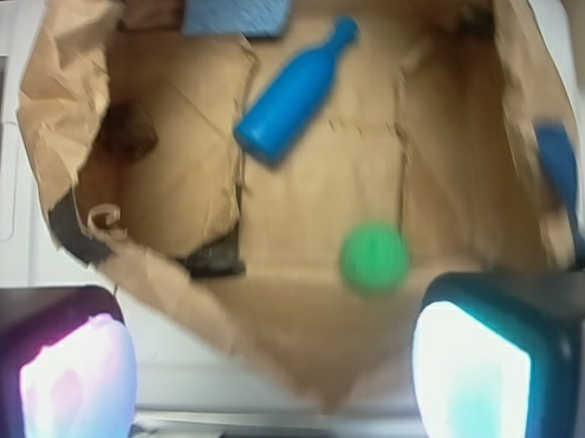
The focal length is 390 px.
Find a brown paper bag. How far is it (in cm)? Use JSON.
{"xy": [62, 121], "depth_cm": 16.0}
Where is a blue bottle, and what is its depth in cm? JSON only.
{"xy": [292, 97], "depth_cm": 24.3}
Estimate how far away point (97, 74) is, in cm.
17.4
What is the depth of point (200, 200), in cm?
26.3
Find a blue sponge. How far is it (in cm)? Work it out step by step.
Location: (238, 12)
Opposite edges: (184, 10), (289, 15)
Size in pixels = sqrt((289 - 184)**2 + (15 - 10)**2) = 105 px
True size ~ 7.0 cm
Distance = focal length * true size / size in pixels = 390 * 7.0 / 105 = 26.0 cm
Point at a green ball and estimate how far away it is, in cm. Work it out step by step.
Location: (375, 257)
Opposite edges: (374, 223), (374, 292)
Size in pixels = 292 - 223 = 69 px
True size ~ 4.0 cm
Distance = focal length * true size / size in pixels = 390 * 4.0 / 69 = 22.6 cm
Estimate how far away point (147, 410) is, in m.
0.25
